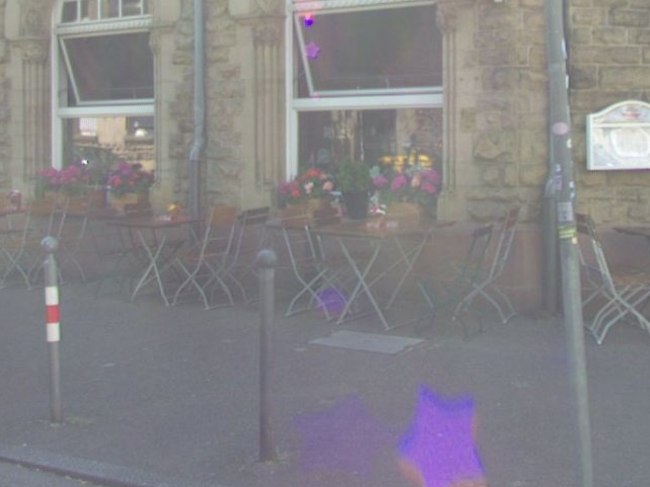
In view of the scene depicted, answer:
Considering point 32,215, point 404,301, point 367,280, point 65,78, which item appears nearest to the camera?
point 367,280

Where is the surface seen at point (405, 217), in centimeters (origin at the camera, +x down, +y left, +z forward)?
(-24, -71, 907)

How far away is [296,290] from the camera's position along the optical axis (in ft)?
31.9

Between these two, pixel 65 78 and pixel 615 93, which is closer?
pixel 615 93

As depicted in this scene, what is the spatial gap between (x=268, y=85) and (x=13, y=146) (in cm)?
378

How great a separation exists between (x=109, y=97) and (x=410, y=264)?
519cm

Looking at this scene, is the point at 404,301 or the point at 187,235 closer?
the point at 404,301

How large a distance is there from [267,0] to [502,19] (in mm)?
2518

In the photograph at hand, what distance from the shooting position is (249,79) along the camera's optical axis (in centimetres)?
988

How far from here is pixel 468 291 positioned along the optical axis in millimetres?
8690

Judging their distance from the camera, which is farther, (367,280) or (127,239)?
(127,239)

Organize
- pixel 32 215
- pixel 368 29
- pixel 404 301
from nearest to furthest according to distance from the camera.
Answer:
1. pixel 404 301
2. pixel 32 215
3. pixel 368 29

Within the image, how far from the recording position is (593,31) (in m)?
8.18

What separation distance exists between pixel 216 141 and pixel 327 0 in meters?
1.78

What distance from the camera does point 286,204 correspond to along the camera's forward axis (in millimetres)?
10024

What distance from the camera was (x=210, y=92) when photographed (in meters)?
10.1

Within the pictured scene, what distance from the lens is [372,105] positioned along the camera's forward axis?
949 centimetres

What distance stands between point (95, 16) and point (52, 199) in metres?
2.84

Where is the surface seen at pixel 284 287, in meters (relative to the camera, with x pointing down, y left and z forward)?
(0.40, 0.40, 9.75)

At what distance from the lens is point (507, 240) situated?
819 centimetres

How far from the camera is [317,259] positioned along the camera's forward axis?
9.57 meters

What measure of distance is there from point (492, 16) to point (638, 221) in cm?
204

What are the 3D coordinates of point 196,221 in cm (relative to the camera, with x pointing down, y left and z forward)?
(-21, 127, 997)
